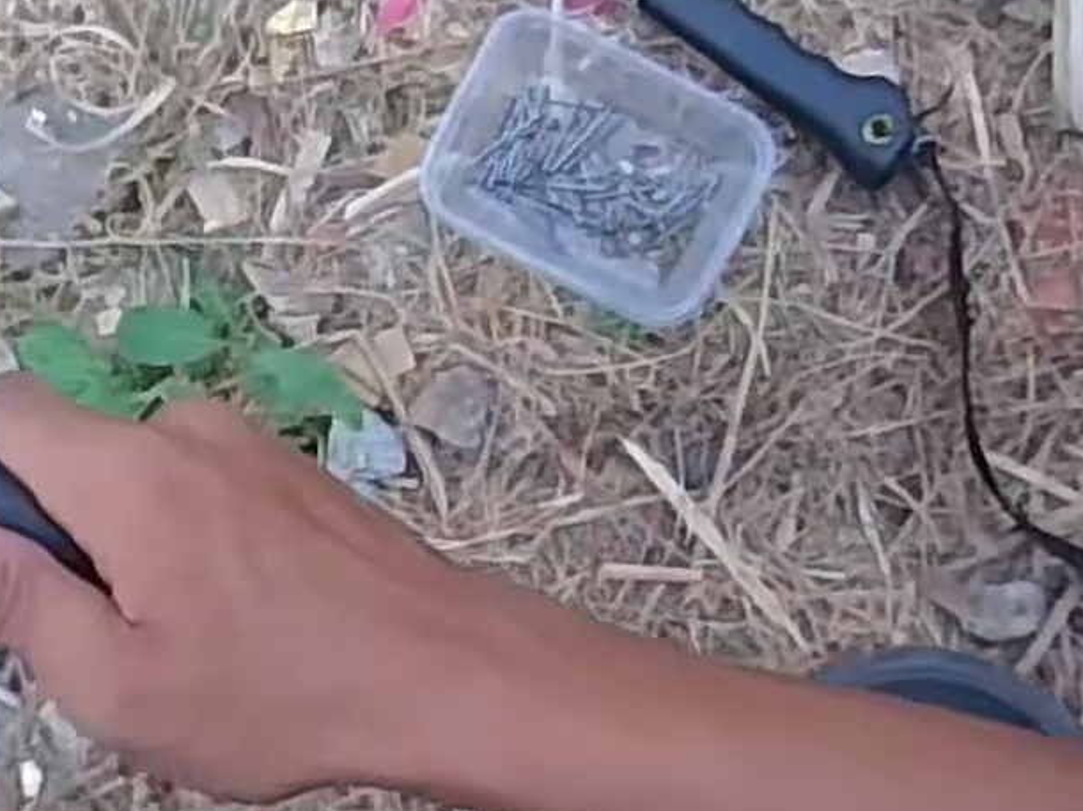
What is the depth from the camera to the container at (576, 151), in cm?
50.0
